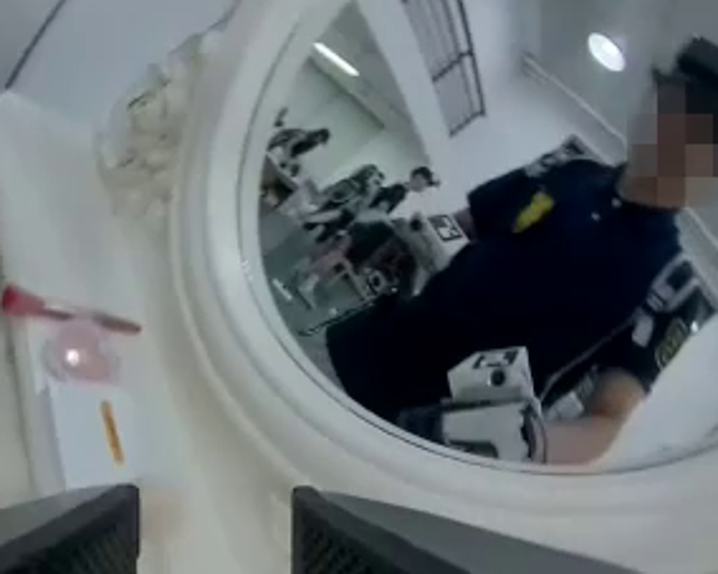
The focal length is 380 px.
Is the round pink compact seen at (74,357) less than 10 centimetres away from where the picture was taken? no
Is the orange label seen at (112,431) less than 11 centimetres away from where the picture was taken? no
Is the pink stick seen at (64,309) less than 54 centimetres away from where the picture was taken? yes
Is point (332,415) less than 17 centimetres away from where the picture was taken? no
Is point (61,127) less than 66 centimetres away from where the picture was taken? yes
